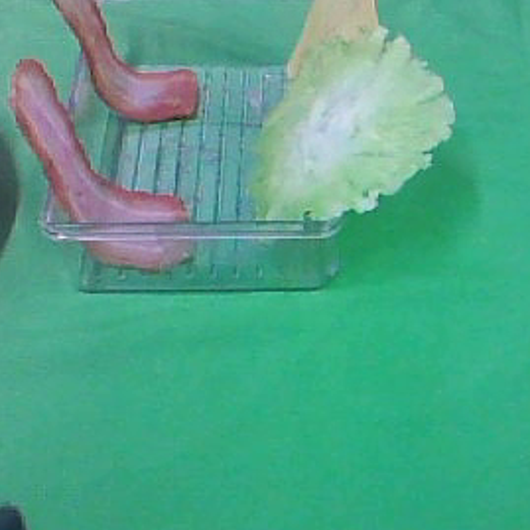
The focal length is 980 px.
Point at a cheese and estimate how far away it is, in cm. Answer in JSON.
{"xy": [345, 8], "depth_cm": 49.2}
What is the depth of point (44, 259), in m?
0.473
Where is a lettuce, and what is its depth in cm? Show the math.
Location: (359, 125)
Opposite edges: (256, 210), (422, 61)
Size in pixels = √((422 - 256)² + (210 - 61)²) = 223 px
Physical size ≈ 10.4 cm
Distance = focal length × physical size / size in pixels = 980 × 10.4 / 223 = 45.7 cm
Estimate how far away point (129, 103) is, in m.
0.532
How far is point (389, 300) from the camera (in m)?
0.454
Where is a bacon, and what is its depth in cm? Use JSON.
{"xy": [138, 95], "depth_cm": 53.3}
